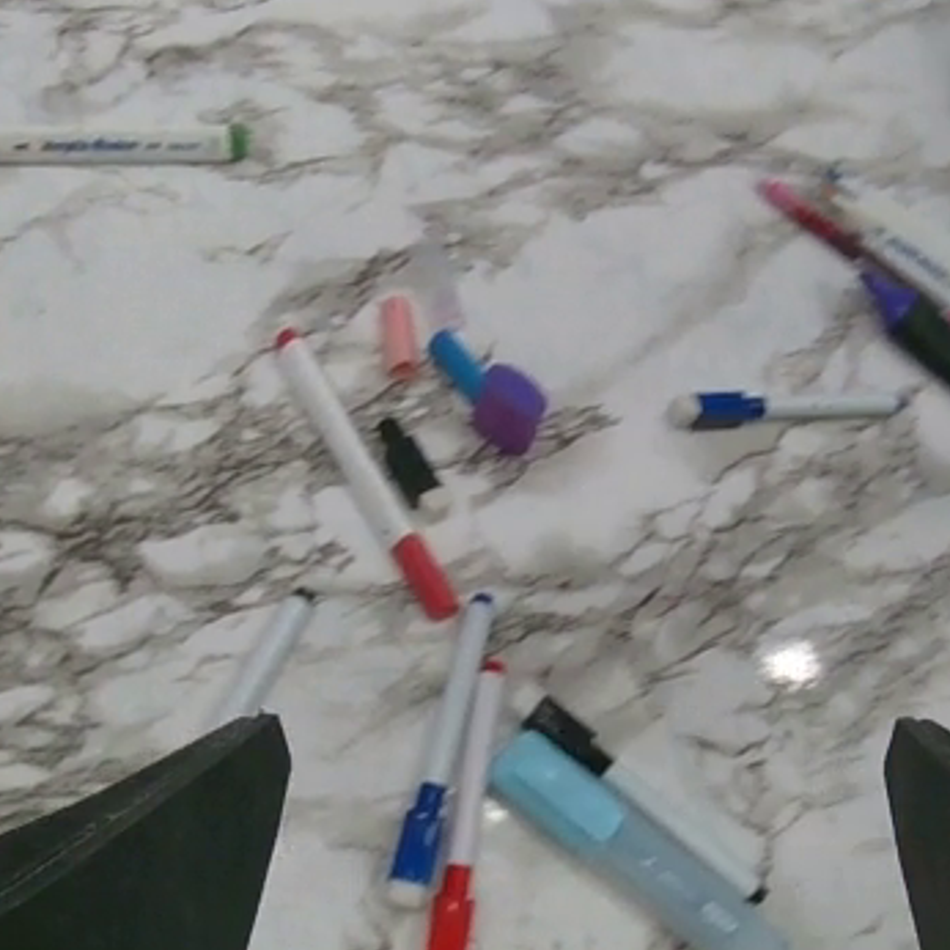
the pink pen at (454, 904)/the red cap at (413, 555) closer to jaws - the pink pen
range to the pink cap at (399, 355) from gripper tips - 29.1cm
